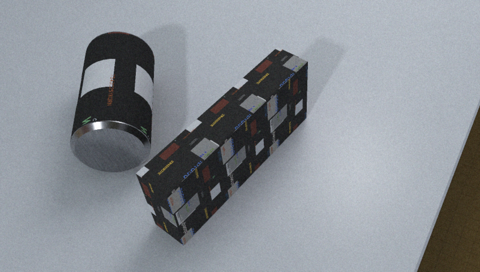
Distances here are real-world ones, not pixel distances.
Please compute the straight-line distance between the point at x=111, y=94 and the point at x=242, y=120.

About 4.6 inches.

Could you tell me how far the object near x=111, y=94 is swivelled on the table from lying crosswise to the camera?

About 86 degrees.

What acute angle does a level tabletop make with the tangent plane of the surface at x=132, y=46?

About 36 degrees.

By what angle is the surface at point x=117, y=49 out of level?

About 13 degrees.

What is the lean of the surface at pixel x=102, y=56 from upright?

About 79 degrees.

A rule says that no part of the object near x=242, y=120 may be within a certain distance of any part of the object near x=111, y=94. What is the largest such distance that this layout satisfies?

About 1.6 inches.

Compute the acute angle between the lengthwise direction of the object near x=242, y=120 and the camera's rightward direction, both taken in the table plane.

About 50 degrees.

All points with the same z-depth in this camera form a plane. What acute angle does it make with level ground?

About 41 degrees.

